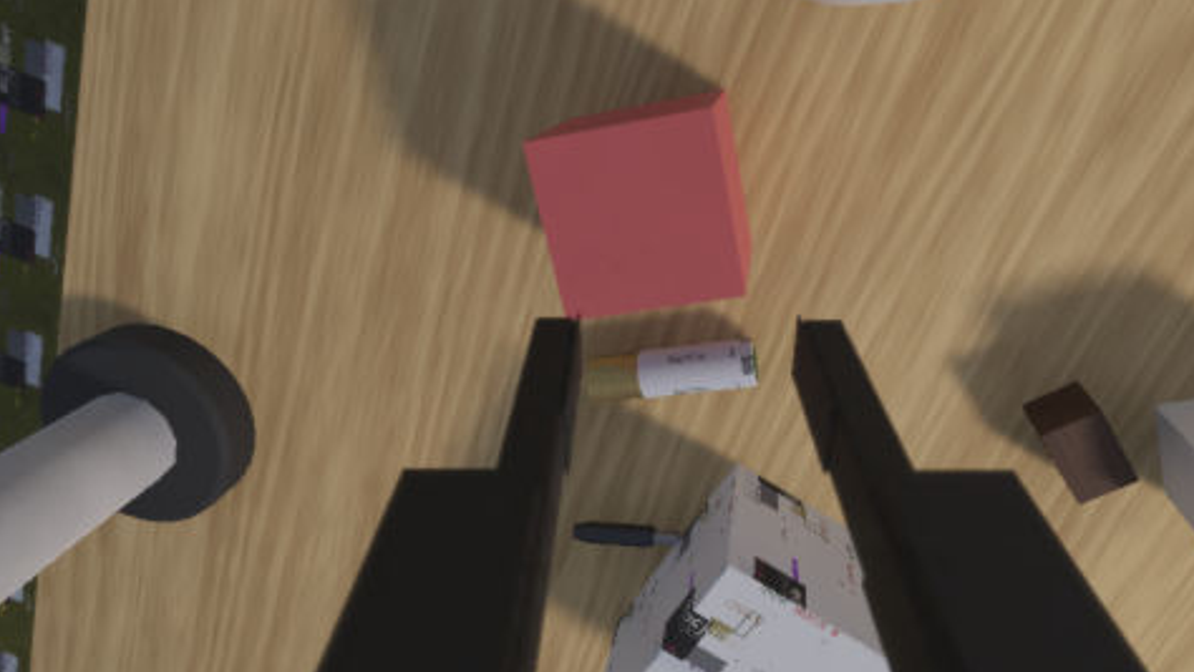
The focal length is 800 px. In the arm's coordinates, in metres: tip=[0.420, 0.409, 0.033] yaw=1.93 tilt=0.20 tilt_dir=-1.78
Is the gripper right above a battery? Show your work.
Battery: pixel (673, 371)
Spot straight below the gripper: (718, 233)
Error right in the picture ≈ -0.016 m
Error up in the picture ≈ -0.066 m
Picture right, in the arm's axes = (cos(yaw), sin(yaw)) = (cos(1.93), sin(1.93)) = (-0.352, 0.936)
Picture up, in the arm's axes = (-sin(yaw), cos(yaw)) = (-0.936, -0.352)
Move = error right × picture right + error up × picture up = -0.016 × (-0.352, 0.936) + (-0.066) × (-0.936, -0.352) = (0.067, 0.008) m
New position = tip + move = (0.420, 0.409) + (0.067, 0.008) = (0.487, 0.417) m
Length of the move = √(0.067² + 0.008²) = 0.067 m
Lined up (within 0.02 m)? 0.067 ≥ 0.02, so no
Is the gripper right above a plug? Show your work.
Plug: pixel (623, 534)
Spot straight below the gripper: (718, 233)
Error right in the picture ≈ -0.037 m
Error up in the picture ≈ -0.147 m
Picture right, in the arm's axes = (cos(yaw), sin(yaw)) = (cos(1.93), sin(1.93)) = (-0.352, 0.936)
Picture up, in the arm's axes = (-sin(yaw), cos(yaw)) = (-0.936, -0.352)
Move = error right × picture right + error up × picture up = -0.037 × (-0.352, 0.936) + (-0.147) × (-0.936, -0.352) = (0.151, 0.017) m
New position = tip + move = (0.420, 0.409) + (0.151, 0.017) = (0.571, 0.426) m
Length of the move = √(0.151² + 0.017²) = 0.152 m
Lined up (within 0.02 m)? 0.152 ≥ 0.02, so no
